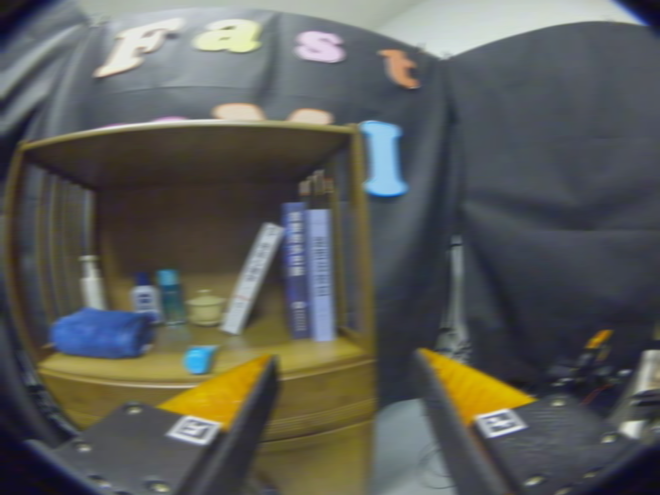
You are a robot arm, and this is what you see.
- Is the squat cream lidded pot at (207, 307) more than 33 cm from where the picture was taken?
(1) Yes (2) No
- 1
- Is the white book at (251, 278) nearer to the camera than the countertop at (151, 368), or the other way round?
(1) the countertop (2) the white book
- 1
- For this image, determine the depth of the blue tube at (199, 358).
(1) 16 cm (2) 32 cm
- 2
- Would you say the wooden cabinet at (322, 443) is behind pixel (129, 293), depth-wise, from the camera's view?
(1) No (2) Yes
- 1
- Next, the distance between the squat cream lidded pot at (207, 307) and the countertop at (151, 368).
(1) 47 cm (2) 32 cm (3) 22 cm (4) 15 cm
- 3
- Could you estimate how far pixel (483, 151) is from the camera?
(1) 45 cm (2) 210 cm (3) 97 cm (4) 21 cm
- 3
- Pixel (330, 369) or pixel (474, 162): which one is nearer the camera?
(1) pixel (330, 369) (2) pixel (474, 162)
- 1
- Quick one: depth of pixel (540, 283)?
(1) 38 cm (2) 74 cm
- 2
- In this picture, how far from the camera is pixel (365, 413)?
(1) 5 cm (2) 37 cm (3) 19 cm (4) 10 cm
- 2
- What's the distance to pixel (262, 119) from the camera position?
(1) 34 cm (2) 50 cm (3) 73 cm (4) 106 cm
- 3
